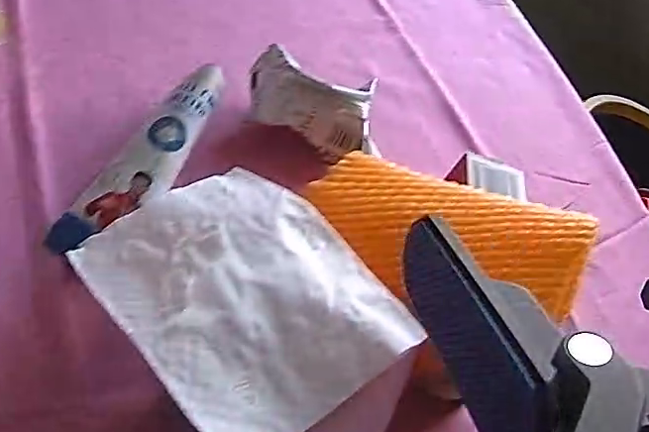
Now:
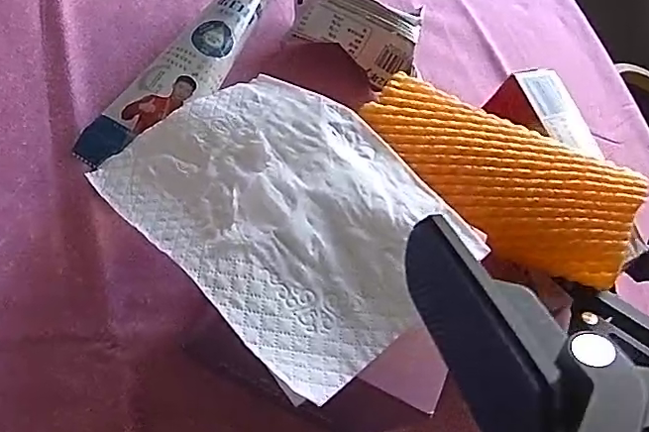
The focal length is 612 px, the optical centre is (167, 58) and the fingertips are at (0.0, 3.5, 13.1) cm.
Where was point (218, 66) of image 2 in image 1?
[173, 160]
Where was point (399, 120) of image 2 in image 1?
[344, 201]
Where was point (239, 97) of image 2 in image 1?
[208, 189]
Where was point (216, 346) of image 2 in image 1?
[173, 416]
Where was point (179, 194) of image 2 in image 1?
[145, 278]
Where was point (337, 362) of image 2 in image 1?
out of view
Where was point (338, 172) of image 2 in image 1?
[286, 264]
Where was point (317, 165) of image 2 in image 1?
[267, 257]
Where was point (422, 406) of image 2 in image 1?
out of view
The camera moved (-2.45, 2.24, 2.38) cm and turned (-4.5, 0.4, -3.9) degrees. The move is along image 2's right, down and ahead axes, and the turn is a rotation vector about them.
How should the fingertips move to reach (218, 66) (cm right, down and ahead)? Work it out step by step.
Same point in image 1: (173, 160)
Lens distortion: small
Without the rotation = (173, 160) rotated by (4.5, -0.4, 3.9) degrees = (163, 111)
Disparity in x = 163 - 218 = -55 px
Pixels from centre = 163 - 167 = -4 px
Depth = (focal length * move right - pixels from centre * move ahead) / disparity = (612 * (-2.45) - (-4) * 2.38) / (-55) = (-1499.4 - (-9.52)) / (-55) = -1489.88 / (-55) = 27.1 cm
Right of the camera = (x - centre x) * depth / focal length = (218 - 167) * 27.1 / 612 = 2.3 cm
Down from the camera = (y - centre y) * depth / focal length = (66 - 58) * 27.1 / 612 = 0.4 cm
Offset = (right, down, depth) - fingertips = (2.3, 0.4, 27.1) - (0.0, 3.5, 13.1) = (2.3, -3.1, 14.0) cm
Between the fingers? no
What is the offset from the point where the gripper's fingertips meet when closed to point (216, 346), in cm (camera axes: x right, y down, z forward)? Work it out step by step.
Same point in image 1: (173, 416)
Lens distortion: too large to triangulate
Estimated depth ≈ 18.8 cm
Right of the camera ≈ 1.6 cm
Down from the camera ≈ 9.6 cm
Offset = (right, down, depth) - fingertips = (1.6, 9.6, 18.8) - (0.0, 3.5, 13.1) = (1.6, 6.1, 5.7) cm
Between the fingers? no
